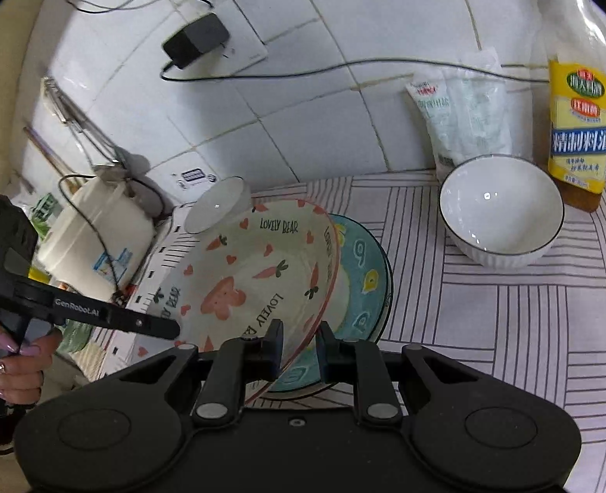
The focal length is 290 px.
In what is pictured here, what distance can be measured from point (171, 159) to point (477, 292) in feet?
1.691

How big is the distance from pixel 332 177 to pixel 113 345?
0.482m

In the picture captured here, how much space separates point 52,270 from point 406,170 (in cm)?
63.3

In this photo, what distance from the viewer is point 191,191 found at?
0.547 meters

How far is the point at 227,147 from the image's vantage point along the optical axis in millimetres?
425

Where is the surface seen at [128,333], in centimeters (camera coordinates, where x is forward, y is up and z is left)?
(42.3, -14.8, 30.0)

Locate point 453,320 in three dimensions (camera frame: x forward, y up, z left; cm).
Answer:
(21.4, -6.0, -12.5)

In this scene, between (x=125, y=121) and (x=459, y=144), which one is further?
(x=125, y=121)

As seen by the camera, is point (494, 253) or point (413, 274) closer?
point (494, 253)

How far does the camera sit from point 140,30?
26.4 centimetres

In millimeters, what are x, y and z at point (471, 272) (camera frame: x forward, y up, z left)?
(231, -22, -152)

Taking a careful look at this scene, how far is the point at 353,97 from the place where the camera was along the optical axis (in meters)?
0.299

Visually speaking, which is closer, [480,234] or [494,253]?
[494,253]

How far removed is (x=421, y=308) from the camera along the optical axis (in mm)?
235

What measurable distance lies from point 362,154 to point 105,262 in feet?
1.621

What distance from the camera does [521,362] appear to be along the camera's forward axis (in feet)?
0.537

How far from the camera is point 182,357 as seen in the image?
0.078m

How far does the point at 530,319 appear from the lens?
0.583ft

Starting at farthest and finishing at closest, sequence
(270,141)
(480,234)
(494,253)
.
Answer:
1. (270,141)
2. (480,234)
3. (494,253)

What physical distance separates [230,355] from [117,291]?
541 mm

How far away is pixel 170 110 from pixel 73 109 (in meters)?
0.269

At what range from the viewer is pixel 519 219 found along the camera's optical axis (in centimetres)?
20.5

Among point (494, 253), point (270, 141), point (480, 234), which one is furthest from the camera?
point (270, 141)
